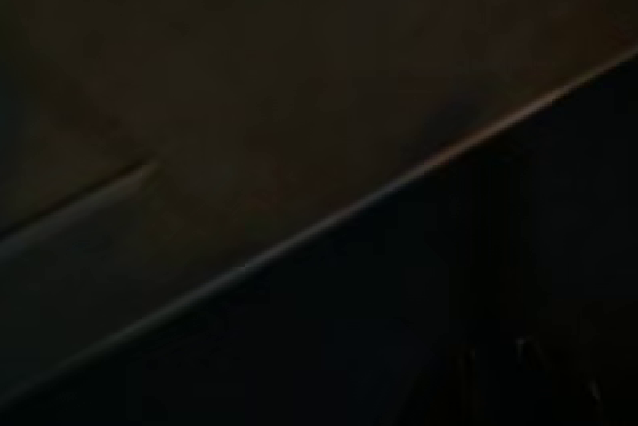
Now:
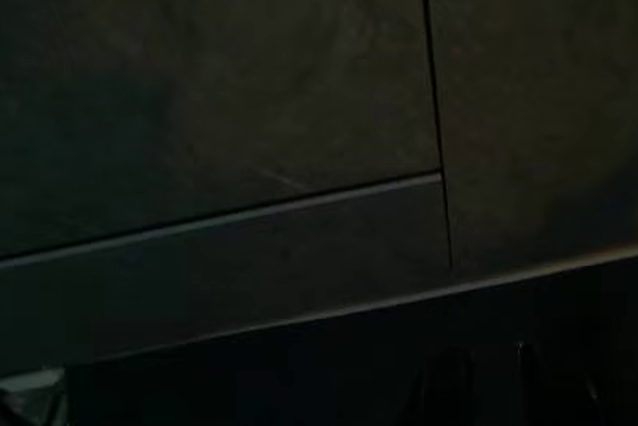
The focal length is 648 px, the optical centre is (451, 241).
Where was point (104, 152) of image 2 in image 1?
out of view
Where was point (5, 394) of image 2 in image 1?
out of view
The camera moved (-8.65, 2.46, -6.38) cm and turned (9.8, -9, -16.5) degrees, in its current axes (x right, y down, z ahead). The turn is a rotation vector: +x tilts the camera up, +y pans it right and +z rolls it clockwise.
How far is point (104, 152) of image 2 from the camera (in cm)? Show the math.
Match in image 1: out of view, so can't triangulate
Estimated depth ≈ 35.9 cm
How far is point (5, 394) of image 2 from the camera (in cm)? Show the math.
Match in image 1: out of view, so can't triangulate
Estimated depth ≈ 70.5 cm
